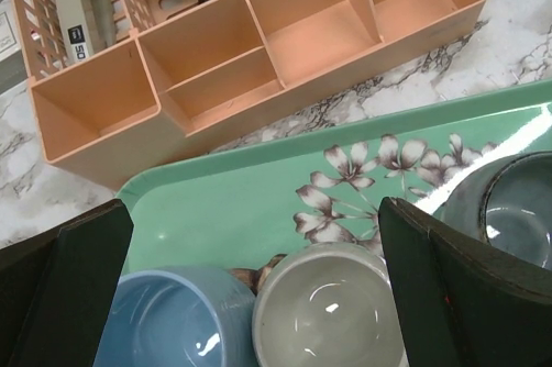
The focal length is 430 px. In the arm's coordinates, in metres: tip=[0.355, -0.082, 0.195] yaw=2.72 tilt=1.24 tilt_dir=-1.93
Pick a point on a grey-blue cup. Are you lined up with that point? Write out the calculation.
Grey-blue cup: pixel (176, 346)
Spot straight below the gripper: (292, 249)
Error right in the picture ≈ -0.097 m
Error up in the picture ≈ -0.055 m
Picture right, in the arm's axes = (cos(yaw), sin(yaw)) = (cos(2.72), sin(2.72)) = (-0.912, 0.409)
Picture up, in the arm's axes = (-sin(yaw), cos(yaw)) = (-0.409, -0.912)
Move = error right × picture right + error up × picture up = -0.097 × (-0.912, 0.409) + (-0.055) × (-0.409, -0.912) = (0.111, 0.010) m
Target = tip + move = (0.355, -0.082) + (0.111, 0.010) = (0.466, -0.072) m
Distance to move = √(0.111² + 0.010²) = 0.111 m
Lined up (within 0.02 m)? 0.111 ≥ 0.02, so no
